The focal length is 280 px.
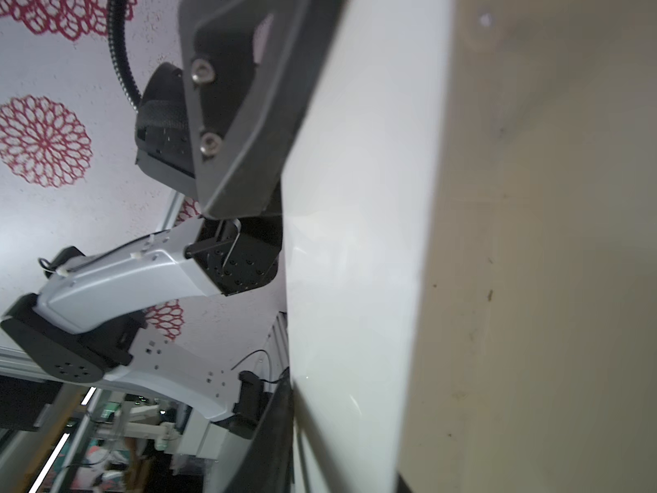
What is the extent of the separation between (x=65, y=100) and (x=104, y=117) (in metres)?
0.07

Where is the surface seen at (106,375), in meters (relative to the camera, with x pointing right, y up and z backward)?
(-0.303, -0.163, -0.362)

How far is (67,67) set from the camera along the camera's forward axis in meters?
0.54

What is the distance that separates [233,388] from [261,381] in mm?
61

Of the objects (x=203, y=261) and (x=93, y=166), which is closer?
(x=203, y=261)

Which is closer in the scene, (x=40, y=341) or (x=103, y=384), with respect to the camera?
(x=40, y=341)

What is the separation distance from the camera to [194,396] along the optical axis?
0.43 m

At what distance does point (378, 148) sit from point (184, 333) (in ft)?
2.84

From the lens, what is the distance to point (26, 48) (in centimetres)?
51.1

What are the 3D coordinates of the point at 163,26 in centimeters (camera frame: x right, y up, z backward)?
(-34.6, 42.7, -55.0)

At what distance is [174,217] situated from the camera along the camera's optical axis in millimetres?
651

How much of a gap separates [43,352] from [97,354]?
0.05 metres

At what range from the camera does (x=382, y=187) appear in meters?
0.05

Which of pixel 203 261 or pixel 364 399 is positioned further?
pixel 203 261

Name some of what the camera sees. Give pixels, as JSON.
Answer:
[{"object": "dispenser", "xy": [351, 298]}]

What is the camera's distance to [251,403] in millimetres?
487

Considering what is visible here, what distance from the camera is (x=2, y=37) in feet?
1.63

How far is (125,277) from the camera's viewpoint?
27.0 cm
